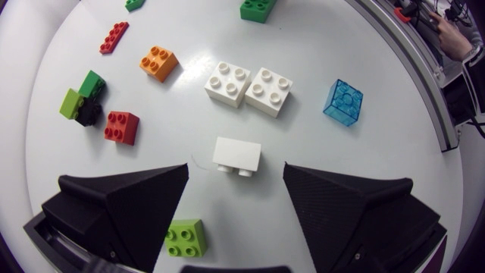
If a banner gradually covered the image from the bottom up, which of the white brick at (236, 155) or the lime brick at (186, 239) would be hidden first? the lime brick
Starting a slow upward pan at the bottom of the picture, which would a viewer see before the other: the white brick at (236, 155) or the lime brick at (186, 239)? the lime brick
